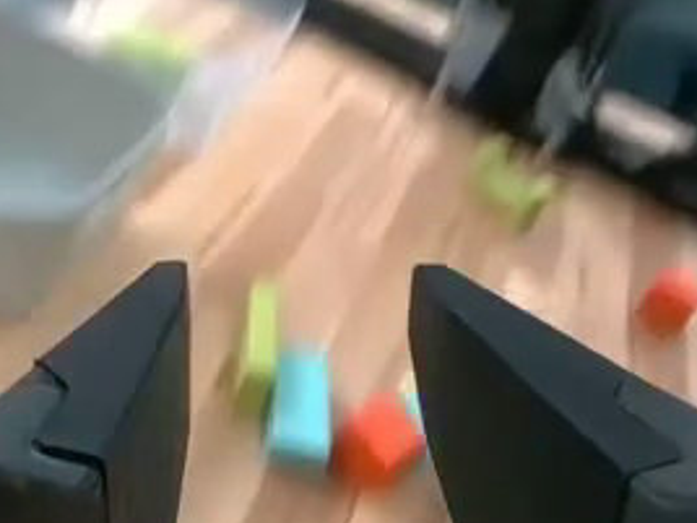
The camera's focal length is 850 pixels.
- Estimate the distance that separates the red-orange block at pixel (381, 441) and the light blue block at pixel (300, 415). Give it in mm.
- 41 millimetres
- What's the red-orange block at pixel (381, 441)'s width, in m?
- 0.043 metres
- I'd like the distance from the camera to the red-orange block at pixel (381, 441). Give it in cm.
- 39.2 centimetres
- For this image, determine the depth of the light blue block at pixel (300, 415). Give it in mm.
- 408 millimetres
